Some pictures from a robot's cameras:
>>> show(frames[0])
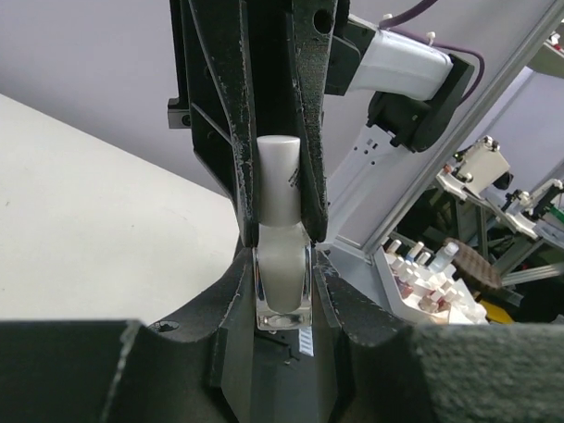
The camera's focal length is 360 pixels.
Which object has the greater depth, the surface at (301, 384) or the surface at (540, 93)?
I think the surface at (540, 93).
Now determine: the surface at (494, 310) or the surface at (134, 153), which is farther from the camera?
The surface at (494, 310) is the farther one.
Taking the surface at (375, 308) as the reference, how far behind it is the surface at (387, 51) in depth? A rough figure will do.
Just about 246 mm.
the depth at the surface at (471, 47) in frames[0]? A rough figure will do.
Looks like 690 mm.
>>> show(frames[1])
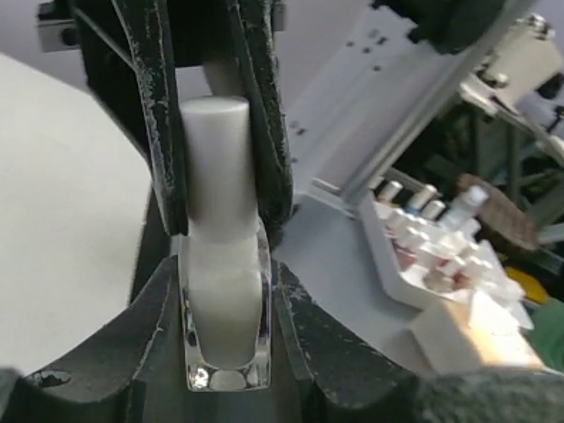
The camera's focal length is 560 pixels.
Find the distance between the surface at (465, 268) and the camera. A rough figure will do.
Estimated at 871 mm.
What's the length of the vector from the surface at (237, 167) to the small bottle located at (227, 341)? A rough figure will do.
The distance is about 39 mm.
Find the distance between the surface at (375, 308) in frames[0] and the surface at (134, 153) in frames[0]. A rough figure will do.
About 850 mm.
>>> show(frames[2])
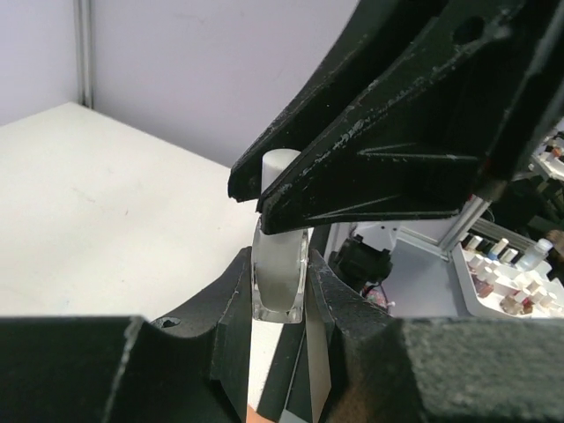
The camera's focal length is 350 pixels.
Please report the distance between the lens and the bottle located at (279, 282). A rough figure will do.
I'd say 134 mm.
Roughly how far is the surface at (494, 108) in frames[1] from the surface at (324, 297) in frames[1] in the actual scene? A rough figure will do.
roughly 1579 mm
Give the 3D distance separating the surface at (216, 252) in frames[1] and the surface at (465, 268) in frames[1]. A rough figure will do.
approx 808 mm
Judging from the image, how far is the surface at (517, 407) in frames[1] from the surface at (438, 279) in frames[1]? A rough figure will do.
Estimated: 874 mm.
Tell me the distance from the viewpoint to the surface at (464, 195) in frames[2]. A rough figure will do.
It's roughly 131 mm from the lens.
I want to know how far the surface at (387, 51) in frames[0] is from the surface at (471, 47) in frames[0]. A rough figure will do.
Roughly 475 mm.
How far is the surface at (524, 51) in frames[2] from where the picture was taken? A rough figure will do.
About 104 mm from the camera.
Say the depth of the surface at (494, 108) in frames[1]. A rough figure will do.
Maybe 2059 mm.
